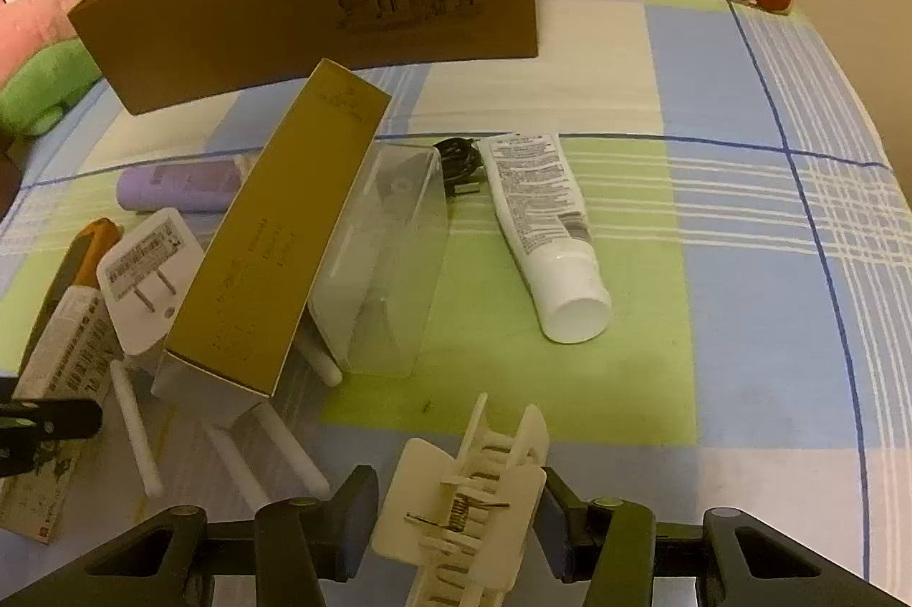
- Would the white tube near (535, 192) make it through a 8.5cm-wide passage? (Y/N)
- Y
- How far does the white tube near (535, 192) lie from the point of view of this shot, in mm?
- 239mm
